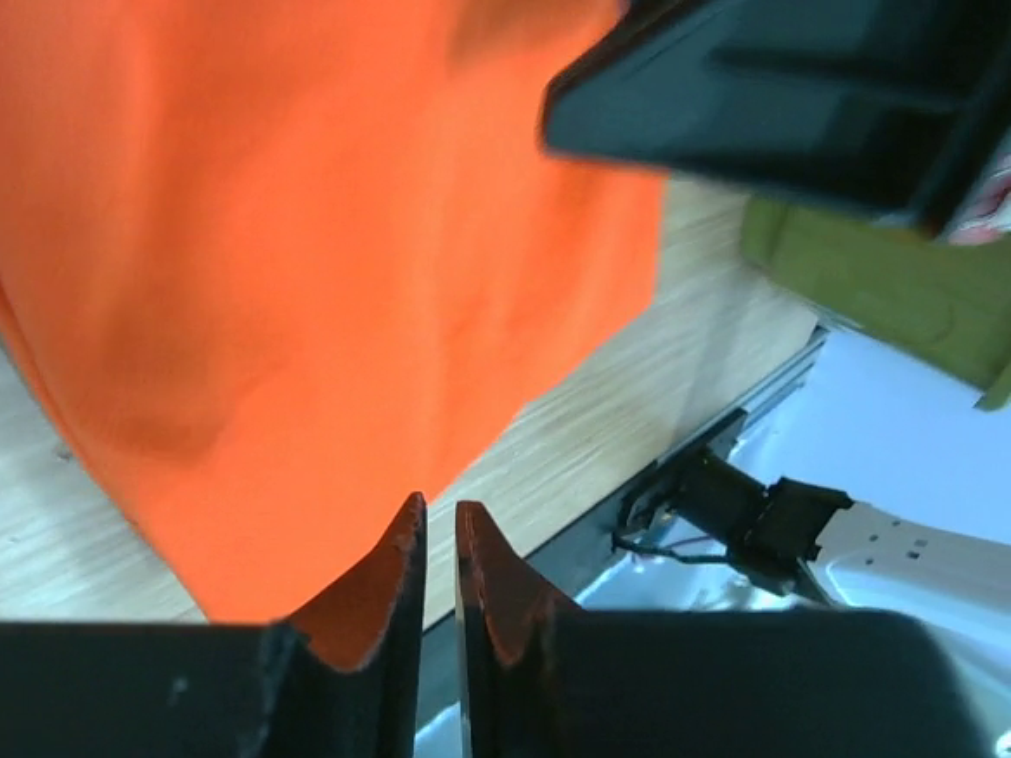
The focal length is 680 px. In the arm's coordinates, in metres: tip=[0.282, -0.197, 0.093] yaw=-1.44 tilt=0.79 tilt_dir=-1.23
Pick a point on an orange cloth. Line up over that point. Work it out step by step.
Orange cloth: at (277, 251)
Spot straight below the gripper: (279, 377)
Error right in the image ≈ 0.007 m
Error up in the image ≈ 0.033 m
Image right, in the arm's axes = (cos(yaw), sin(yaw)) = (cos(-1.44), sin(-1.44)) = (0.130, -0.991)
Image up, in the arm's axes = (-sin(yaw), cos(yaw)) = (0.991, 0.130)
Move = error right · image right + error up · image up = 0.007 · (0.130, -0.991) + 0.033 · (0.991, 0.130) = (0.034, -0.003) m
Target = tip + move = (0.282, -0.197) + (0.034, -0.003) = (0.316, -0.200) m
Length of the move = √(0.034² + (-0.003)²) = 0.034 m
Already lined up (within 0.02 m)? 0.034 ≥ 0.02, so no
